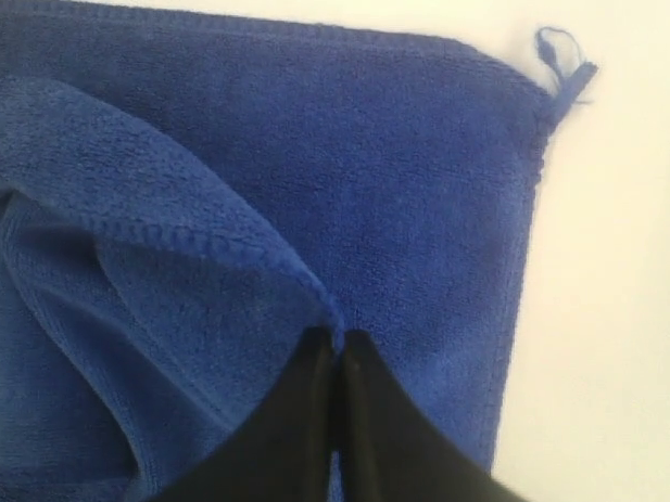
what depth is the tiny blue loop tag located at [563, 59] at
7.0 inches, roughly.

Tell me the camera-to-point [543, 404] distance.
I'd estimate 7.3 inches.

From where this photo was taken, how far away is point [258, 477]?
The depth is 2.6 inches.

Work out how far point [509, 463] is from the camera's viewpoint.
It's about 7.4 inches away.

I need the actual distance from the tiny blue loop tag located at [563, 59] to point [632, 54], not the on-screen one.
Around 0.9 inches.

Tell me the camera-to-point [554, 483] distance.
Close to 7.3 inches.

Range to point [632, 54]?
Close to 6.9 inches.

